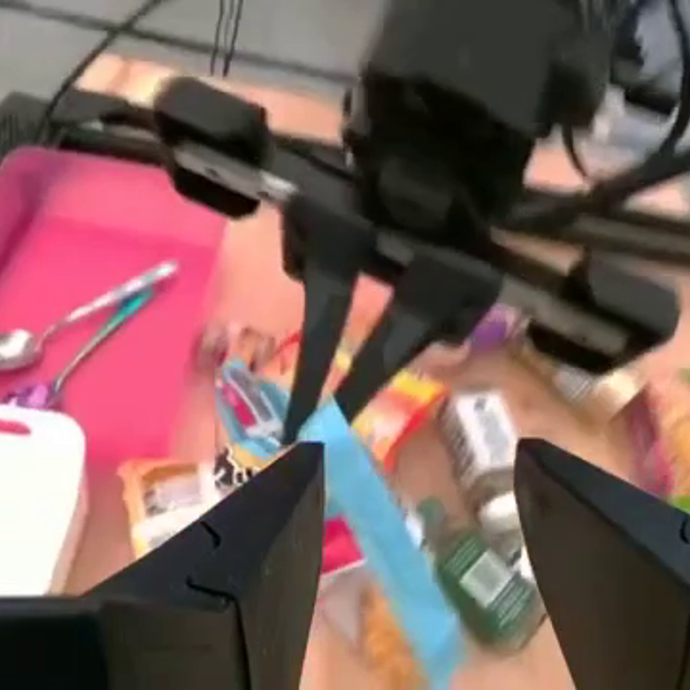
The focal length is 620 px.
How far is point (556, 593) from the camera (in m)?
0.09
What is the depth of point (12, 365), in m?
0.46
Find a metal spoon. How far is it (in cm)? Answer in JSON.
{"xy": [0, 351], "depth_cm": 45.3}
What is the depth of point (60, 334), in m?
0.49
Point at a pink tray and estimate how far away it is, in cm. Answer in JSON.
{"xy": [77, 219], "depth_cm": 56.4}
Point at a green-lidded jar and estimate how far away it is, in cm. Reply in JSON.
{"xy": [495, 597], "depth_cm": 39.3}
